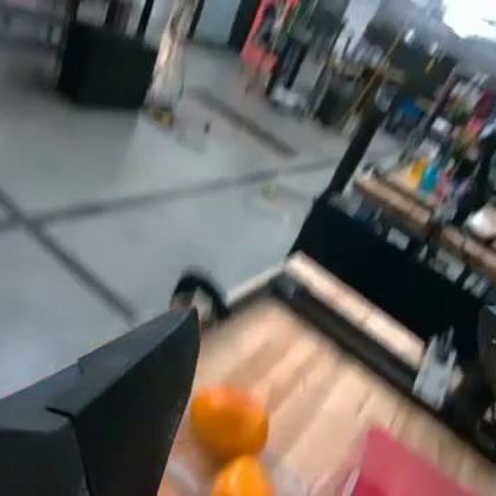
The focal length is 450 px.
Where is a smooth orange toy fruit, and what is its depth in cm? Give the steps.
Pixel: (228, 418)
Opposite edges: (192, 424), (267, 424)
Size in pixels = 267 - 192 = 75 px
True size ≈ 7.9 cm
Depth = focal length · true size / size in pixels = 450 · 7.9 / 75 = 47.4 cm
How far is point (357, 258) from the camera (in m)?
1.754
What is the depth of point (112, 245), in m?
2.107
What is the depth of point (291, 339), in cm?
70.5
